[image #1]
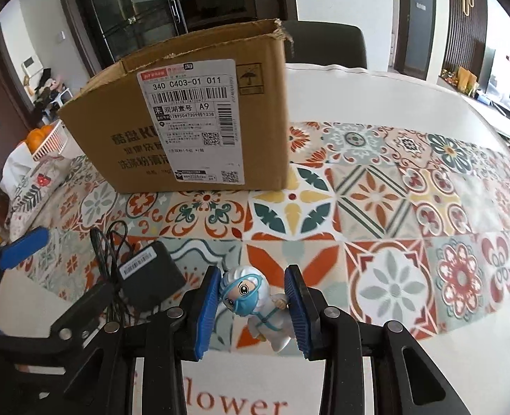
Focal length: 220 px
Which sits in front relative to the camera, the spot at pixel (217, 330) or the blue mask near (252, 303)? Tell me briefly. The blue mask near (252, 303) is closest.
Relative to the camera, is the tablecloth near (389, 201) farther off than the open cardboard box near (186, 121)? yes
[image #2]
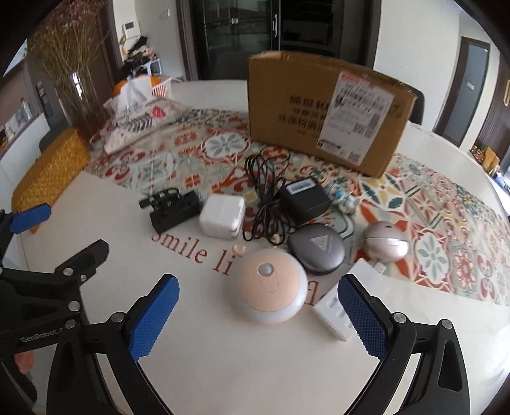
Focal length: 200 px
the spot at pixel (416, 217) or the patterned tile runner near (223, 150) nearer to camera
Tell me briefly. The spot at pixel (416, 217) is nearer the lens.
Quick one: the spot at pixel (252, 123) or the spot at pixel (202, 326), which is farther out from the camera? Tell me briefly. It's the spot at pixel (252, 123).
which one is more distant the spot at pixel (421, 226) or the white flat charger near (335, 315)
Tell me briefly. the spot at pixel (421, 226)
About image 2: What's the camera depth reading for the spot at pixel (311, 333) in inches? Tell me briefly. Roughly 6 inches.
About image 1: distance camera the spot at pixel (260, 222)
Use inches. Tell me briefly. Depth: 8 inches.
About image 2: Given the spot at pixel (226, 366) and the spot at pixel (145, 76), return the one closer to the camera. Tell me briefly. Should be the spot at pixel (226, 366).
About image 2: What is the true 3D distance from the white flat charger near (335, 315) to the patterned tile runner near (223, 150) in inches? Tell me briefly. Estimated: 11 inches.
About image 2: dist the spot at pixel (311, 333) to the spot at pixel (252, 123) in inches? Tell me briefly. Best guess: 12 inches.
